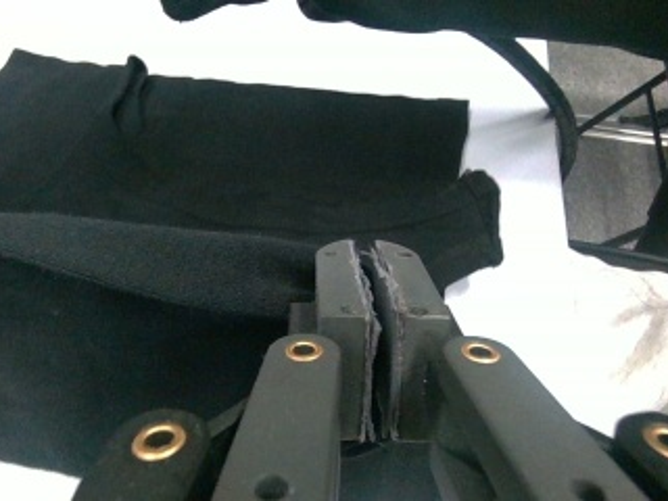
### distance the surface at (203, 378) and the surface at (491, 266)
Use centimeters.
13.1

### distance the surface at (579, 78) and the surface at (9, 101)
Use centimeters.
146.1

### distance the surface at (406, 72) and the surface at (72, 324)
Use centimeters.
25.5

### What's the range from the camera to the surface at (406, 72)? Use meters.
0.313

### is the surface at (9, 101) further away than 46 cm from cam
no

